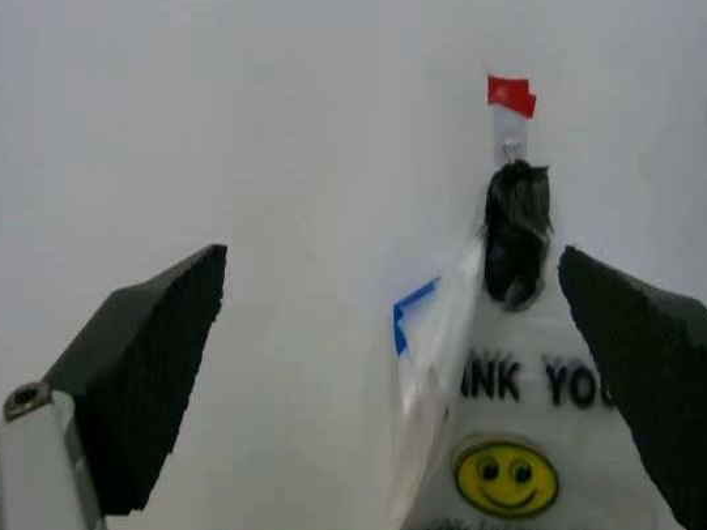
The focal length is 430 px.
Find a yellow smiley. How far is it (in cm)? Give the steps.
Position in the image: (505, 475)
Edges: (456, 475), (557, 479)
Size in the image = sqrt((557 - 456)^2 + (479 - 475)^2) = 101 px
True size ≈ 11.0 cm
Distance from the camera = focal length * true size / size in the image = 430 * 11.0 / 101 = 46.8 cm
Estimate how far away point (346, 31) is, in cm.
46.0
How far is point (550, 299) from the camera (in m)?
0.473
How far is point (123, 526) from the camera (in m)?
0.445
